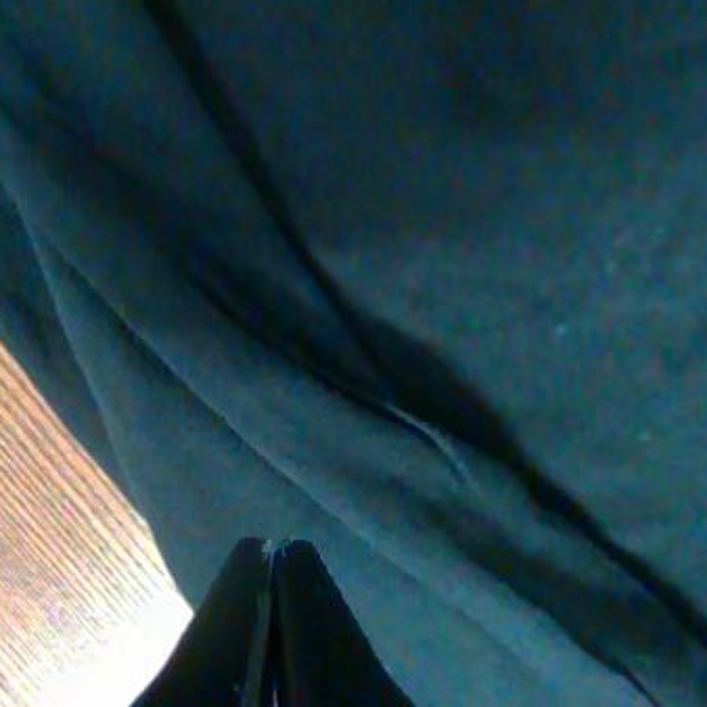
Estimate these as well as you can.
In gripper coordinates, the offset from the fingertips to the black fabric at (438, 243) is 3.6 cm right, 2.6 cm up and 7.2 cm forward.
